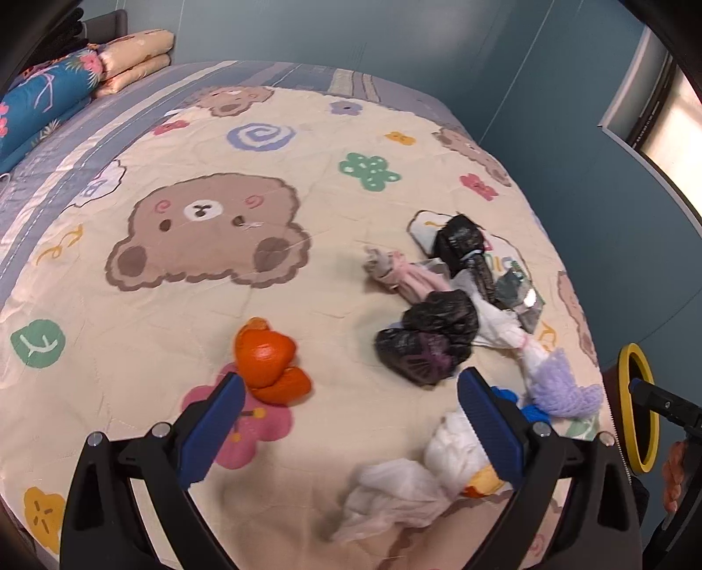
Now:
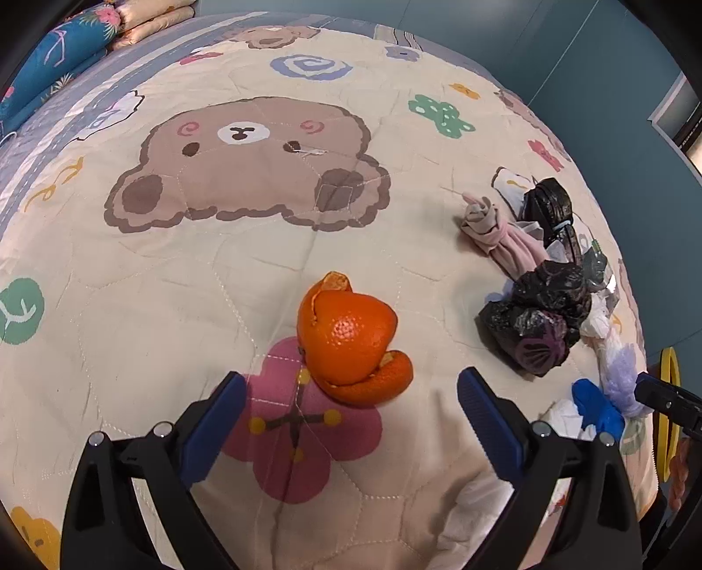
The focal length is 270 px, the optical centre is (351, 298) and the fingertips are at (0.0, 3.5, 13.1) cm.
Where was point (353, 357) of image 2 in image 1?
[262, 370]
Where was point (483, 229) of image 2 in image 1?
[380, 273]
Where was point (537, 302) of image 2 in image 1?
[416, 326]
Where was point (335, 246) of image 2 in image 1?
[265, 298]
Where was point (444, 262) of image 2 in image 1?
[349, 303]
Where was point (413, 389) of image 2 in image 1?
[318, 395]
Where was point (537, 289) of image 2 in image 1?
[417, 316]
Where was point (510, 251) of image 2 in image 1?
[409, 287]
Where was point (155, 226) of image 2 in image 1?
[143, 286]
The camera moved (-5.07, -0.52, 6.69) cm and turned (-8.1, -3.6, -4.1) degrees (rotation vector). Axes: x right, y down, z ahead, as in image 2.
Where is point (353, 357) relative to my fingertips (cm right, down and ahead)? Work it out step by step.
In image 1: (262, 370)
Lens distortion: too large to triangulate
Depth by eye ≈ 10.9 cm
Right of the camera = (x - centre x) × depth / focal length = (353 - 351) × 10.9 / 270 = 0.1 cm
Down from the camera = (y - centre y) × depth / focal length = (357 - 298) × 10.9 / 270 = 2.4 cm
Offset = (right, down, depth) - fingertips = (0.1, 2.4, 10.9) - (0.0, 3.5, 13.1) = (0.1, -1.1, -2.2) cm
Would closing now pinch that exact spot? maybe
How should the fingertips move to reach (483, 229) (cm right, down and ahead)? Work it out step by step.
In image 1: (380, 273)
Lens distortion: too large to triangulate
Depth by eye ≈ 17.6 cm
Right of the camera ≈ 9.7 cm
Down from the camera ≈ -5.0 cm
Offset = (right, down, depth) - fingertips = (9.7, -5.0, 17.6) - (0.0, 3.5, 13.1) = (9.7, -8.5, 4.5) cm
Would closing now pinch that exact spot? no
